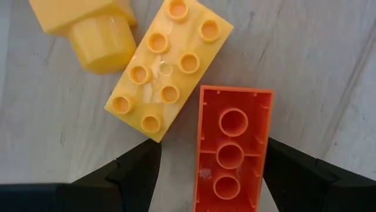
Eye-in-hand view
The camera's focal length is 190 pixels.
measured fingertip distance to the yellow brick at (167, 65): 5.0 cm
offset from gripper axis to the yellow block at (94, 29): left by 4.6 cm and up by 5.9 cm
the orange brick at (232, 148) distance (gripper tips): 2.4 cm
